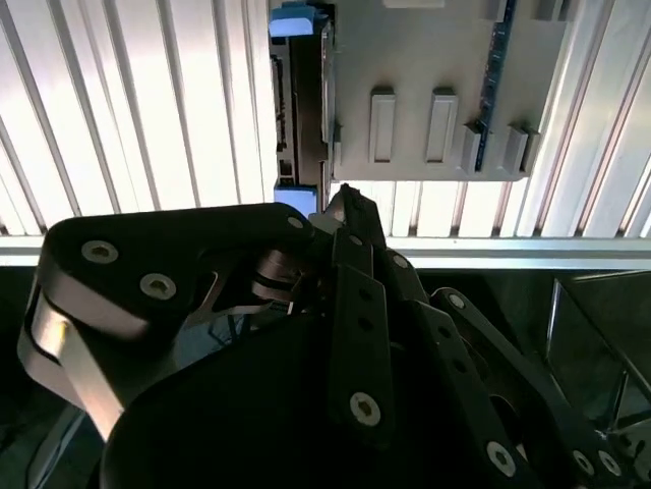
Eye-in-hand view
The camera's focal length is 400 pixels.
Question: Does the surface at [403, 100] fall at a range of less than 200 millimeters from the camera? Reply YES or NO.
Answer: NO

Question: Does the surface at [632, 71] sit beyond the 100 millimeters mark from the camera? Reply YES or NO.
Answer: YES

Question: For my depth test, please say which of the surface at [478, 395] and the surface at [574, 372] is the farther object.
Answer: the surface at [574, 372]

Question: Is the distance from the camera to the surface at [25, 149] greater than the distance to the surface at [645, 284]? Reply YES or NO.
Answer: NO

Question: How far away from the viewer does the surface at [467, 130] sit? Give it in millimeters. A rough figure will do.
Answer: 319 millimeters

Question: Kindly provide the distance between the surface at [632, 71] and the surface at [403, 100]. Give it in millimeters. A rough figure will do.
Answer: 174 millimeters

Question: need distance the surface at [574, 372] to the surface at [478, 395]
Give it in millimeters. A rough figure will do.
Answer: 1680 millimeters

